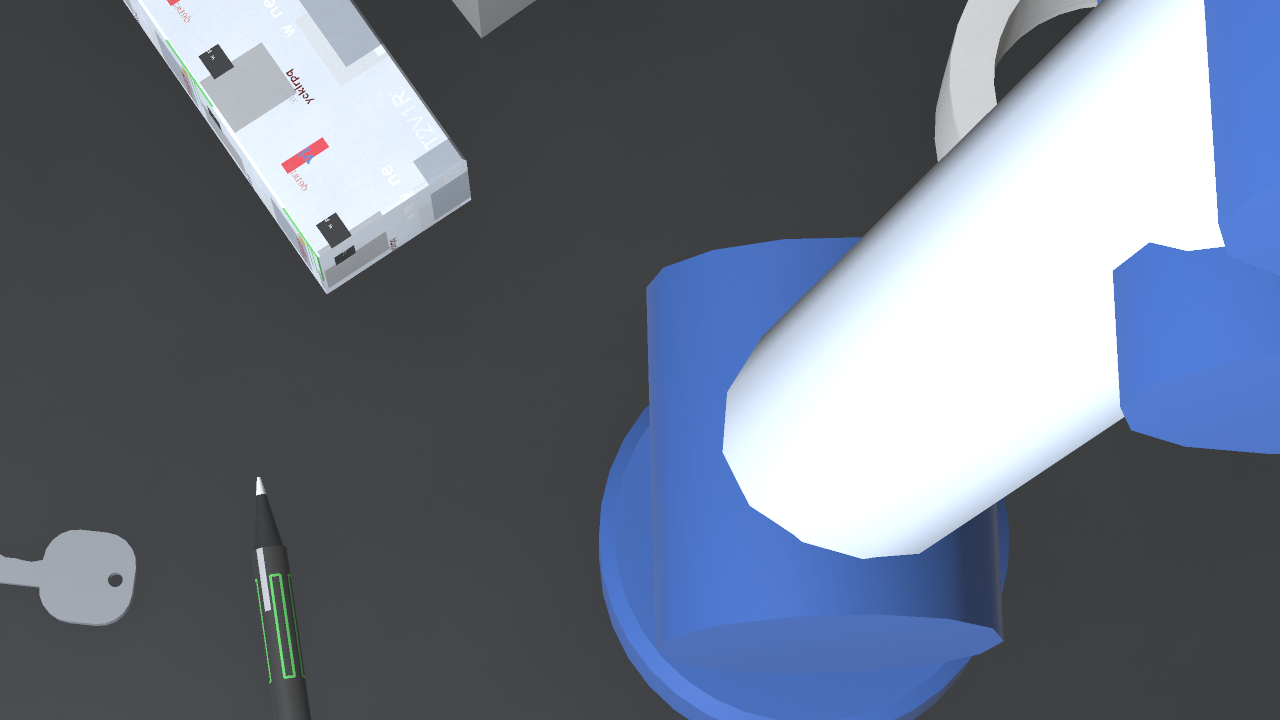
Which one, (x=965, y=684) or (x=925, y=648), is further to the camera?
(x=965, y=684)

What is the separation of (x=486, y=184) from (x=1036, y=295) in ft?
1.275

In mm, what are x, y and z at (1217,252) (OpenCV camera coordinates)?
(96, -18, 630)

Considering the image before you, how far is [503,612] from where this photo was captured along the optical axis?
1.029 metres

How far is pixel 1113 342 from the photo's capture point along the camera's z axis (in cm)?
68.7

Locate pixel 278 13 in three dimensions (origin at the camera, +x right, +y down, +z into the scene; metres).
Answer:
(-0.098, -0.094, 1.029)

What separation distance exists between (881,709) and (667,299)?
5.71 inches

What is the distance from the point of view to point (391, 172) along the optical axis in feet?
3.340

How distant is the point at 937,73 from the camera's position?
3.500ft

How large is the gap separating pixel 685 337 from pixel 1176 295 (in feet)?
0.902

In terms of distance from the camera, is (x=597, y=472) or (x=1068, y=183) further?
(x=597, y=472)

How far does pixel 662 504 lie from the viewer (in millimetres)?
903

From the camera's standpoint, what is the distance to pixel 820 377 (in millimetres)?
804

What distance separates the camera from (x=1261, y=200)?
0.545m

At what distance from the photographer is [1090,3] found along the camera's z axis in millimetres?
1069

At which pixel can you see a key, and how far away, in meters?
[79, 577], 1.027 meters

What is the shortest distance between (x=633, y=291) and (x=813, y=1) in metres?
0.099

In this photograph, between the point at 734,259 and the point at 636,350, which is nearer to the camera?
the point at 734,259
